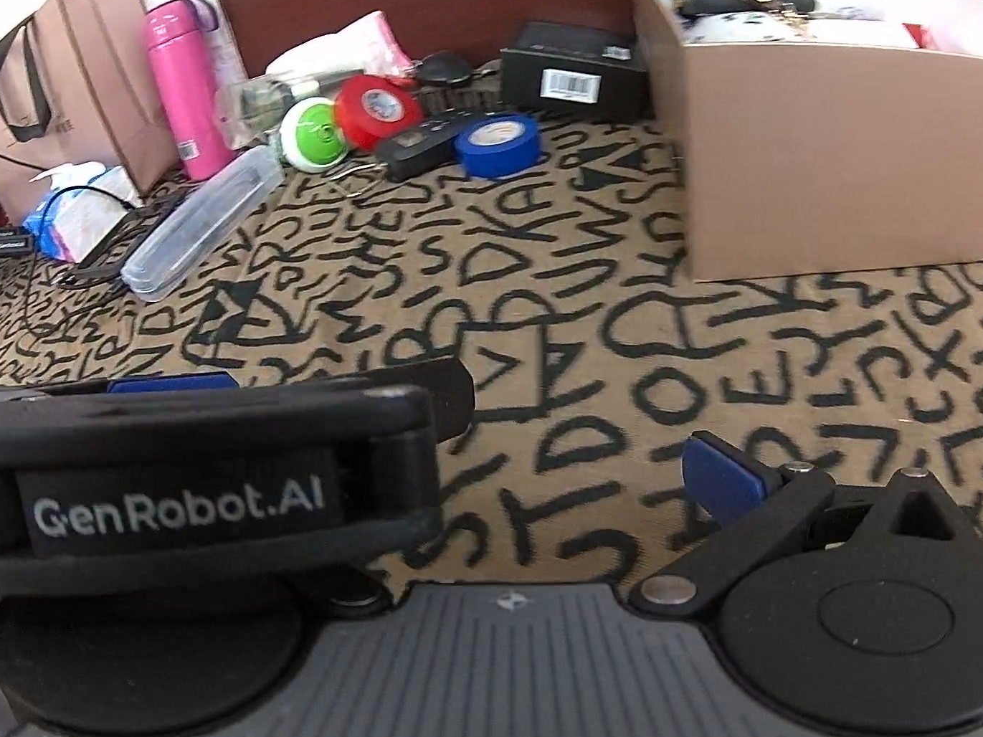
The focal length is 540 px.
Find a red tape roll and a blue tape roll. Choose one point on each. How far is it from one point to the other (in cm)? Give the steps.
Red tape roll: at (377, 112), depth ≈ 40.4 cm
Blue tape roll: at (497, 147), depth ≈ 34.1 cm
Offset in the image plane ≈ 11.2 cm
Depth offset = 40.4 - 34.1 = 6.3 cm
Straight-line distance = √(offset in the image plane² + depth offset²) = √(11.2² + 6.3²) = 12.9 cm
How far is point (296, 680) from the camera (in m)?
0.040
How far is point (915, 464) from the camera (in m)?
0.151
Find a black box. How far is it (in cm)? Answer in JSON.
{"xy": [573, 72], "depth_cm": 34.6}
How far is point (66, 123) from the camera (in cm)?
42.2
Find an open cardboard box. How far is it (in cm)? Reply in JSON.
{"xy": [856, 129], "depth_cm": 17.4}
